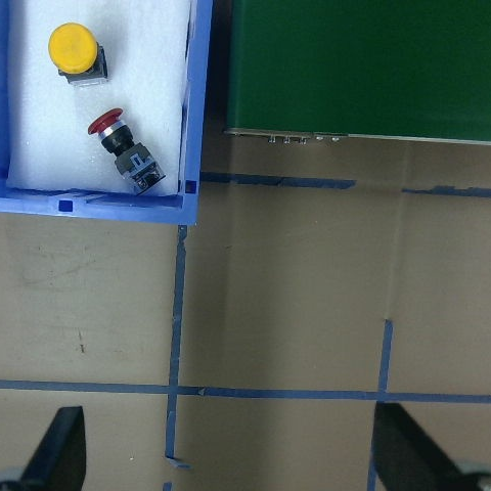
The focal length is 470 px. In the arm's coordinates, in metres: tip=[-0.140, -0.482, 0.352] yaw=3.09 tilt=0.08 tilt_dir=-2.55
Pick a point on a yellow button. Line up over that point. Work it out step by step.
Yellow button: pixel (74, 45)
Where the gripper would land: (182, 278)
Error right in the picture ≈ -0.088 m
Error up in the picture ≈ 0.206 m
Picture right, in the arm's axes = (cos(yaw), sin(yaw)) = (cos(3.09), sin(3.09)) = (-0.999, 0.052)
Picture up, in the arm's axes = (-sin(yaw), cos(yaw)) = (-0.052, -0.999)
Move = error right · picture right + error up · picture up = -0.088 · (-0.999, 0.052) + 0.206 · (-0.052, -0.999) = (0.077, -0.210) m
New position = tip + move = (-0.140, -0.482) + (0.077, -0.210) = (-0.063, -0.692) m
Length of the move = √(0.077² + (-0.210)²) = 0.224 m
Lined up already (within 0.02 m)? 0.224 ≥ 0.02, so no
